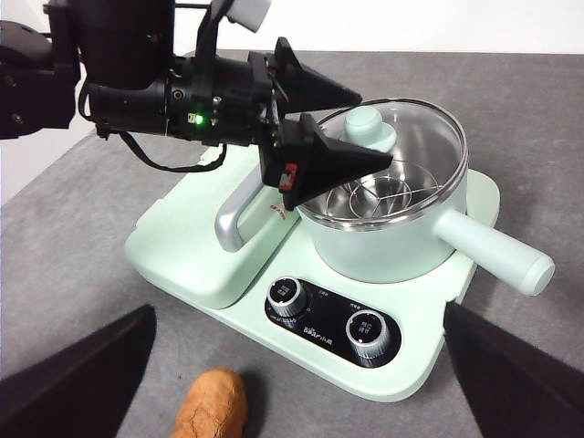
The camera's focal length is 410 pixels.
How far is the surface at (x=27, y=192) from me, looking through this camera?
802 mm

How far is the surface at (x=401, y=265) from me, looking through this camera?
355 mm

How far is the surface at (x=386, y=362) from me, looking through this camera?
328 mm

How far is the surface at (x=73, y=204) from me, looking through this camera?
728 mm

